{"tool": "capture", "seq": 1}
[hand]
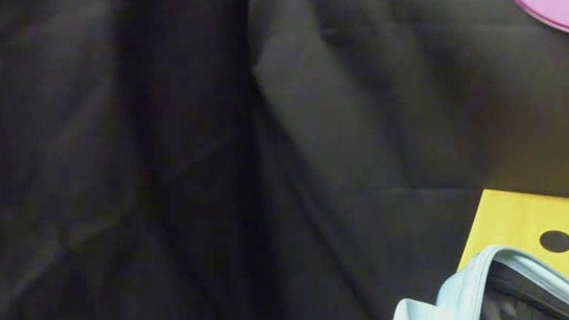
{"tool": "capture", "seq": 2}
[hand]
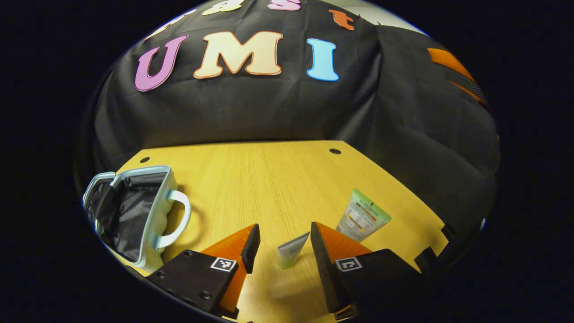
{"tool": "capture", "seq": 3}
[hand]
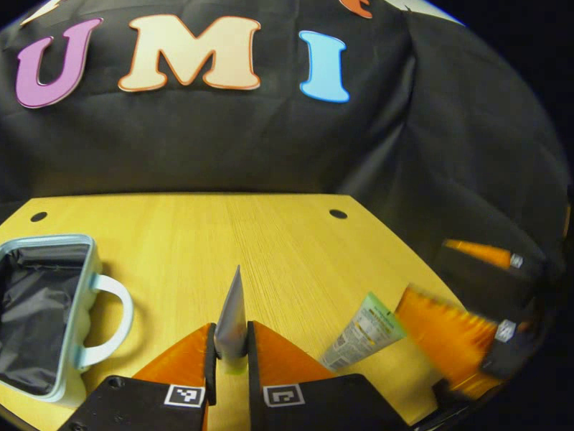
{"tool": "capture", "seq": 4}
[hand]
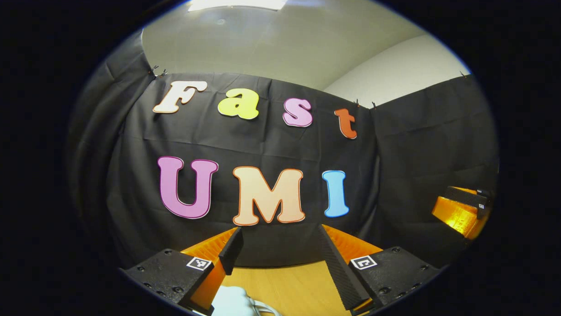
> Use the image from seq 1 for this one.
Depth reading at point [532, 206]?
0.453 metres
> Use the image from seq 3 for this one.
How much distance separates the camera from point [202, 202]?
0.575 metres
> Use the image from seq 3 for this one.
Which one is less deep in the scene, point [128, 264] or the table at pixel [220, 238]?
Point [128, 264]
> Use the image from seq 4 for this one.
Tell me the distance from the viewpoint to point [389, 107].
0.945 metres
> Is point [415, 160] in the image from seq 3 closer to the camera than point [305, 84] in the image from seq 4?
Yes
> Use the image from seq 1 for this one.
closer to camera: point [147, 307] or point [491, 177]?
Point [147, 307]
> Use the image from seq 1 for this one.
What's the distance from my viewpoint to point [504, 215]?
0.461 metres
